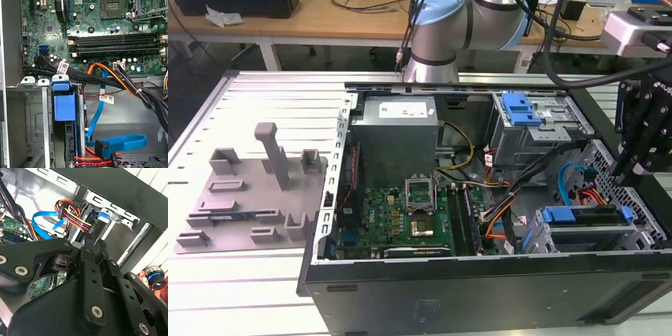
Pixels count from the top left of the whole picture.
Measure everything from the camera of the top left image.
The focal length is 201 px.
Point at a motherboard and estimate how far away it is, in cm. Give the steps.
Pixel: (107, 15)
Edge pixels: (22, 27), (166, 27)
Apparent size = 166 − 22 = 144 px
Physical size ≈ 24.5 cm
Depth = focal length × physical size / apparent size = 201 × 24.5 / 144 = 34.2 cm
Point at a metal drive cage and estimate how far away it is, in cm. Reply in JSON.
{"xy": [46, 136], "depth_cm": 21.3}
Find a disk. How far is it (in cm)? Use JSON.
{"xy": [67, 131], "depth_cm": 21.5}
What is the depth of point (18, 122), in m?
0.32
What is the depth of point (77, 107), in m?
0.22
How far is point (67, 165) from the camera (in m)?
0.21
